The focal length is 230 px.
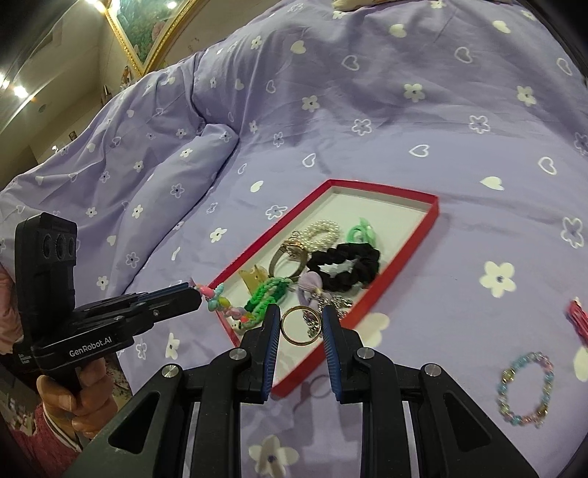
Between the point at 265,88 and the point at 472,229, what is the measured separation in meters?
0.58

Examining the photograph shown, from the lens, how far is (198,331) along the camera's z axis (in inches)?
11.49

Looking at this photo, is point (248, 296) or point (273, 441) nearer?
point (273, 441)

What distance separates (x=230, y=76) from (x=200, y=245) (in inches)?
20.33

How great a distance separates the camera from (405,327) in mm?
181

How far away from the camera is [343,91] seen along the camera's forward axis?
386 millimetres

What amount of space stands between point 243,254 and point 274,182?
8.57 inches

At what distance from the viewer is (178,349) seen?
0.28 meters

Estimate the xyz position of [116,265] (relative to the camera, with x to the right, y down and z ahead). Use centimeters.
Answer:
(-52.6, 3.9, 49.7)

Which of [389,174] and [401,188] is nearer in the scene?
[401,188]

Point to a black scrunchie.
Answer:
(345, 266)

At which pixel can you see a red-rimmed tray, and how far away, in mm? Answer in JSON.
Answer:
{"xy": [435, 209], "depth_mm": 236}

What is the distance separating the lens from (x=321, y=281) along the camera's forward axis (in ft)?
0.80

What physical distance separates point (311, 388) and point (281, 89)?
0.60 m

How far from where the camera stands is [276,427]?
15.1cm

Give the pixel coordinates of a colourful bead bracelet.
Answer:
(224, 307)

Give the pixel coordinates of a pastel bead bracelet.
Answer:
(525, 385)

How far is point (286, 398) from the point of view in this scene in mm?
178

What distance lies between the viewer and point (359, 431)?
0.429ft

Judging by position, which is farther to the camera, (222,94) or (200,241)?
(222,94)

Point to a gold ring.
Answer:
[300, 325]

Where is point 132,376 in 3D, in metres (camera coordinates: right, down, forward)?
(-0.313, 0.234, 0.292)
